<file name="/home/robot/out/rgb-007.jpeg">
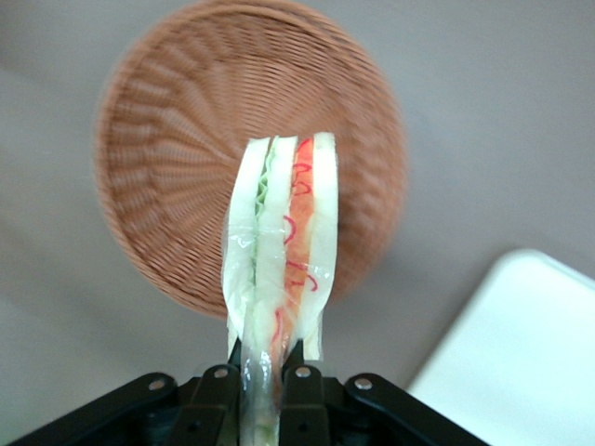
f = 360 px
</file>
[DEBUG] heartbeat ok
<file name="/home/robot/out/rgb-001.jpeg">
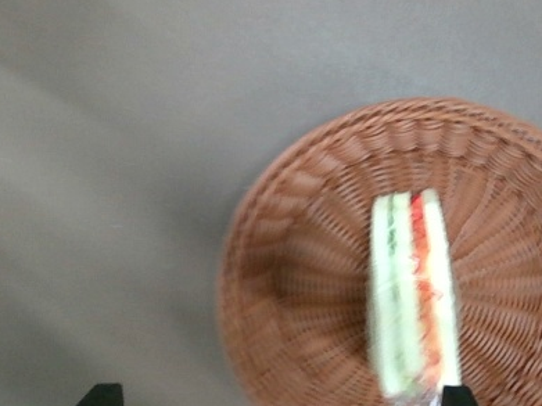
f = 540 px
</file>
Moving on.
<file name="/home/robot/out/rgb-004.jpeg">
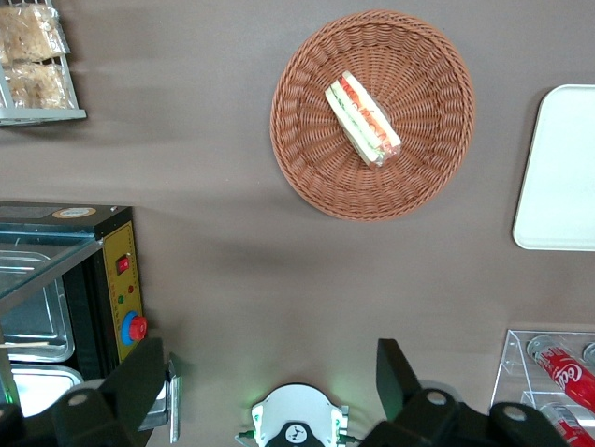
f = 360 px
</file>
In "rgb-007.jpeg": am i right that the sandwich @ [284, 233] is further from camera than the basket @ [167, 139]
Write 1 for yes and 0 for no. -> 0
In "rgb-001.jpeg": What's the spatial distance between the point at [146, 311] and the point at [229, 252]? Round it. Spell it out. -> Twelve centimetres
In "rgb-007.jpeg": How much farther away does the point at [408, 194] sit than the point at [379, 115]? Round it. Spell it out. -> Six centimetres
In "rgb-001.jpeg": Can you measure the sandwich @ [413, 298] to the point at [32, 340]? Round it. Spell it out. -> Thirty-three centimetres
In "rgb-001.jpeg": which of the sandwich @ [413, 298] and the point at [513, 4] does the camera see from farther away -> The point at [513, 4]
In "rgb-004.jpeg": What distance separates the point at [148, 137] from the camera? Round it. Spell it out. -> Sixty centimetres
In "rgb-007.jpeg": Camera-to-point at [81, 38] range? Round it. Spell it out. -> Thirty-eight centimetres
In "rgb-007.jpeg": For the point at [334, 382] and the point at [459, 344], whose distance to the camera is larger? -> The point at [459, 344]
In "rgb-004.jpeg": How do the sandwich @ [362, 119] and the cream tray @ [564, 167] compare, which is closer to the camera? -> The sandwich
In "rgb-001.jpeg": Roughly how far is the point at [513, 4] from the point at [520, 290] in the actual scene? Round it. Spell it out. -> Twenty-two centimetres
